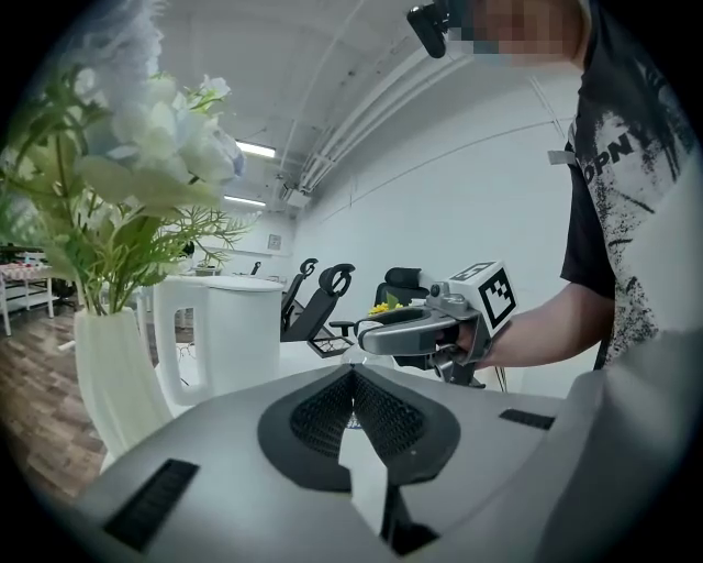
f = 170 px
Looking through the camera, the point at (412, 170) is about 1.43 metres away.
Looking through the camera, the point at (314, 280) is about 3.71 metres away.
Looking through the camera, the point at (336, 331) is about 2.58 metres away.
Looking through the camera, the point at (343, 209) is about 2.70 metres away.
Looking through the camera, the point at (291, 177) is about 3.72 metres away.
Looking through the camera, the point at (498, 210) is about 0.81 metres away.
